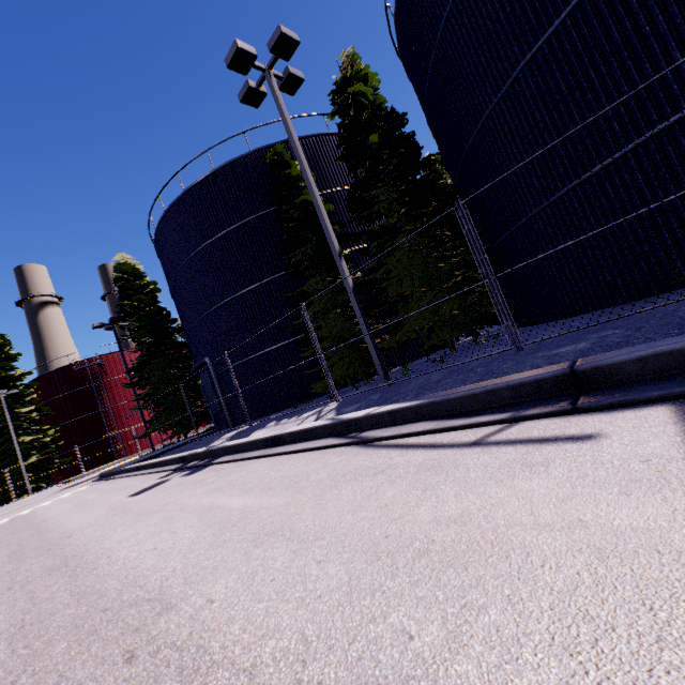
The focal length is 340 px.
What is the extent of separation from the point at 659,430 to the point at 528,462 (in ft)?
2.44

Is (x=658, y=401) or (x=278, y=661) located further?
(x=658, y=401)

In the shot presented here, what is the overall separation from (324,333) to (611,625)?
41.8ft

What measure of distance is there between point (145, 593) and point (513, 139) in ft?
37.1

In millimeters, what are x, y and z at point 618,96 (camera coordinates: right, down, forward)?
(5378, -4793, 6684)

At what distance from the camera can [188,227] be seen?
58.3ft

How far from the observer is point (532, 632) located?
1097 mm

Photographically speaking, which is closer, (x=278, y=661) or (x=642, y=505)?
(x=278, y=661)

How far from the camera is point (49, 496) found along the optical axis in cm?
2080

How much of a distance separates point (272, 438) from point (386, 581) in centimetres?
522

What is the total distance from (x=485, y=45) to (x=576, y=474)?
36.5ft

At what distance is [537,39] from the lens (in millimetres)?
7613

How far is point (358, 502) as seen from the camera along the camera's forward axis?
262 centimetres

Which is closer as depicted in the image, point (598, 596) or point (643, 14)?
point (598, 596)

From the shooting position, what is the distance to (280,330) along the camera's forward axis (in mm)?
16203

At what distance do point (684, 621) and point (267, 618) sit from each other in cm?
160

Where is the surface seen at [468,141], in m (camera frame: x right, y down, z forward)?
(3.95, -6.31, 10.77)

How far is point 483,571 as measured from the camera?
4.72 feet

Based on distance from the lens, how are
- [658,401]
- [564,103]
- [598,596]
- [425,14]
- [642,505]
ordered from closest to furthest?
[598,596]
[642,505]
[658,401]
[564,103]
[425,14]

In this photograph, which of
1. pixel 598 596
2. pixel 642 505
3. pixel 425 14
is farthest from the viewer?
pixel 425 14

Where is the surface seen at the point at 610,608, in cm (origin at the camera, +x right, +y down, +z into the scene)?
(84, 84, 108)

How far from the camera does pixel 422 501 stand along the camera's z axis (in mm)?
2252

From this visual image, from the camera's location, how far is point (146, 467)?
12.6m
